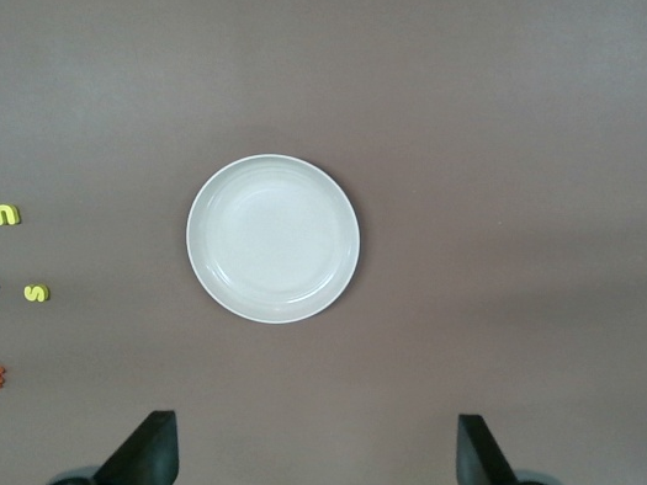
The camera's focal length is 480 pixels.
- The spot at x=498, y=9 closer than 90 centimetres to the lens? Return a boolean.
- true
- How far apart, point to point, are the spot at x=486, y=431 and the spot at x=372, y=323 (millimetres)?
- 462 millimetres
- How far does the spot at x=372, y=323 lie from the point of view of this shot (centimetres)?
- 58.9 centimetres
